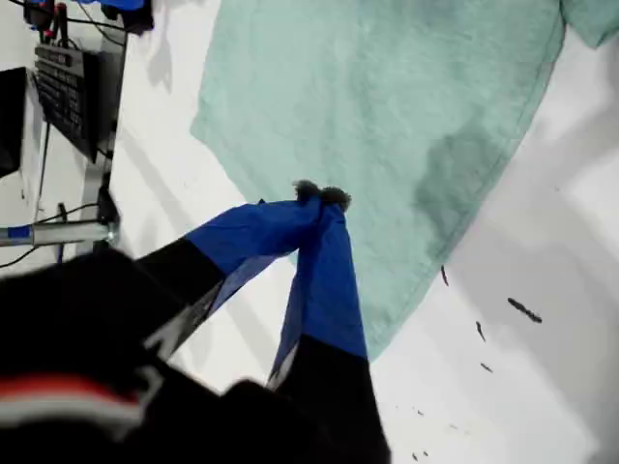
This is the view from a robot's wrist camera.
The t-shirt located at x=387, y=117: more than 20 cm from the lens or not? yes
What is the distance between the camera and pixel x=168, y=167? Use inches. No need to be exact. 19 in
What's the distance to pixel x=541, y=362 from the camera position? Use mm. 210 mm
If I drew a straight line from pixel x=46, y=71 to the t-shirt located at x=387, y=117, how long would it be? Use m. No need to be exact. 0.73 m
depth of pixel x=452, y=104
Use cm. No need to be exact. 23 cm
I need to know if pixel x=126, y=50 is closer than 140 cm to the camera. yes
